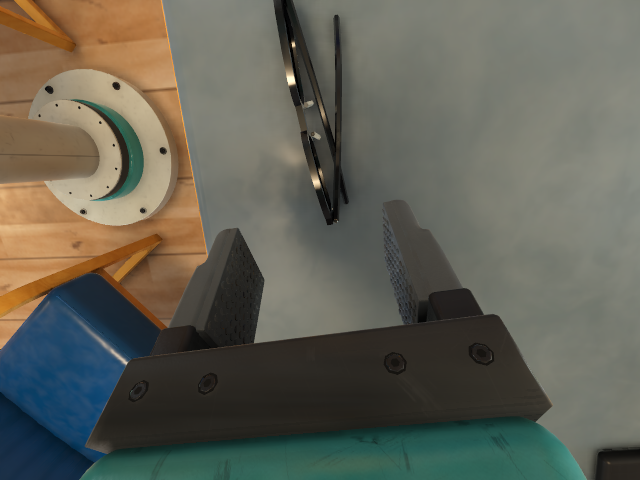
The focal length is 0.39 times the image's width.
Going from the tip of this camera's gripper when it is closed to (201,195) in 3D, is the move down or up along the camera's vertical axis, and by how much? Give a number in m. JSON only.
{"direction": "up", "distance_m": 0.039}

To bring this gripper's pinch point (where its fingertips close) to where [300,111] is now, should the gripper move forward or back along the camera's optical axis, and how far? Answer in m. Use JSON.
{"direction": "forward", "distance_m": 0.031}

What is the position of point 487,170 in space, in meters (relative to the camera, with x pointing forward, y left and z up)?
(0.195, -0.122, 0.051)

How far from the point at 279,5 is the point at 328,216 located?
0.12m

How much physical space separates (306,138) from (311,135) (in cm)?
1.9

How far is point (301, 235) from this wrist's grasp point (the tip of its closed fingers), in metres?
0.09

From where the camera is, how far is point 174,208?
106.2cm

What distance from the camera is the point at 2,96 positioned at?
98.9 centimetres

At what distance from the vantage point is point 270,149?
20.2 cm

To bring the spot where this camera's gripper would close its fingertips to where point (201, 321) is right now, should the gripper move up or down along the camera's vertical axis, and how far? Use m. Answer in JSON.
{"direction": "down", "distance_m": 0.023}

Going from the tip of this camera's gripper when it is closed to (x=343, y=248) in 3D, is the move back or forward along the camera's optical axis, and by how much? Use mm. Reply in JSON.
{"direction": "forward", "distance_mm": 89}

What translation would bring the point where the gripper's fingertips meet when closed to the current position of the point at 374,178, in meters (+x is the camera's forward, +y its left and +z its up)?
(0.071, -0.043, 0.049)

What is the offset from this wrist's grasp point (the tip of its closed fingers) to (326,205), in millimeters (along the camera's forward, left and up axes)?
(36, -6, 24)

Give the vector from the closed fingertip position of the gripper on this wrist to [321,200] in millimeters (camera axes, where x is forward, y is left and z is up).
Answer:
(35, -3, 27)

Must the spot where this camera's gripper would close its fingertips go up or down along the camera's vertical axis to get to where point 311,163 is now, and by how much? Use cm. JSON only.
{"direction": "up", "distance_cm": 4.9}

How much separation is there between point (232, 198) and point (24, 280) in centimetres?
161.8

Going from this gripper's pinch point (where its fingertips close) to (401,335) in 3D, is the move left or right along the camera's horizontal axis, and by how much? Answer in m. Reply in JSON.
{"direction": "right", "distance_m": 0.021}

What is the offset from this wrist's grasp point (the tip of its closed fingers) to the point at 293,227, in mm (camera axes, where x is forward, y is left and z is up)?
(87, 20, 13)

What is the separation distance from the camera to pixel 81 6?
0.89 m

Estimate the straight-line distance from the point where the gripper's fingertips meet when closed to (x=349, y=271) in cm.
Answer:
10.0
